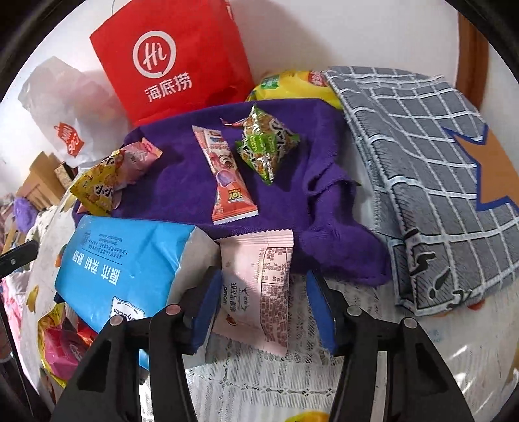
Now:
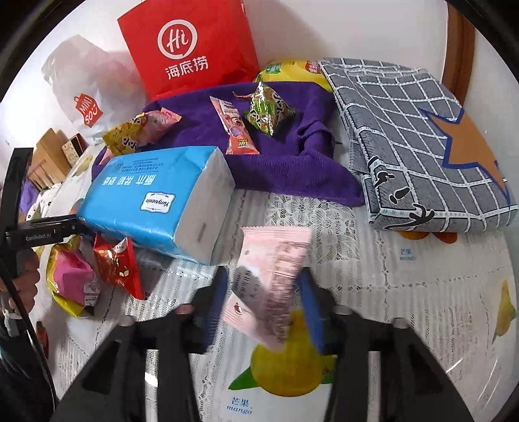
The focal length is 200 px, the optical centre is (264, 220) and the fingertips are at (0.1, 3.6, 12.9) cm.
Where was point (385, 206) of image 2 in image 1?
[422, 306]
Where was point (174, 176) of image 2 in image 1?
[140, 277]
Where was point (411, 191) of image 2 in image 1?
[451, 272]
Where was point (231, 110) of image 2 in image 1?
[218, 145]
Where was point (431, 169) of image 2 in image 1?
[468, 221]
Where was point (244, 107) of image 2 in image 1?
[236, 135]
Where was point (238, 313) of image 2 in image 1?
out of view
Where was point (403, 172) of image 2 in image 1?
[444, 244]
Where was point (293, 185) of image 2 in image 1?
[303, 264]
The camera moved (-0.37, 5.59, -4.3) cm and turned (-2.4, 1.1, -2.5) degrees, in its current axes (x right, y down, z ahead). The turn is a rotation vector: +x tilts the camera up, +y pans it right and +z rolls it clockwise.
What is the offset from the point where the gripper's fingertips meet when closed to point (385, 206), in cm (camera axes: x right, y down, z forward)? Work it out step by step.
In image 1: (422, 306)
Lens distortion: too large to triangulate
Estimated depth ~ 12.0 cm
Right of the camera ~ 8.4 cm
Down from the camera ~ -1.0 cm
From the fingertips = (right, down, depth) - fingertips = (8.4, -1.0, 12.0) - (0.1, 3.6, 12.9) = (8.3, -4.6, -0.9) cm
Between the fingers? no
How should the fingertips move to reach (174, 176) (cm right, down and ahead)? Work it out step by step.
In image 1: (140, 277)
Lens distortion: too large to triangulate
Estimated depth ~ 13.0 cm
Right of the camera ~ -6.4 cm
Down from the camera ~ -3.2 cm
From the fingertips = (right, down, depth) - fingertips = (-6.4, -3.2, 13.0) - (0.1, 3.6, 12.9) = (-6.5, -6.8, 0.1) cm
Between the fingers? no
